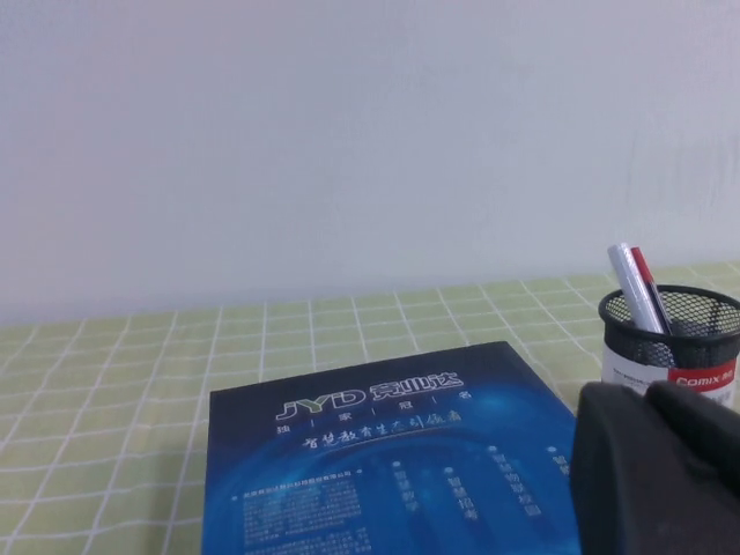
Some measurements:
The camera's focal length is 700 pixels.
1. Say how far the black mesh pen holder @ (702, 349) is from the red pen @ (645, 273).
About 6.8 centimetres
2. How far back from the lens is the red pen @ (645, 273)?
About 46.7 centimetres
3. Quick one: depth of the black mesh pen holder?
About 41.9 centimetres
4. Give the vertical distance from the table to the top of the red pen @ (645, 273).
About 12.5 centimetres
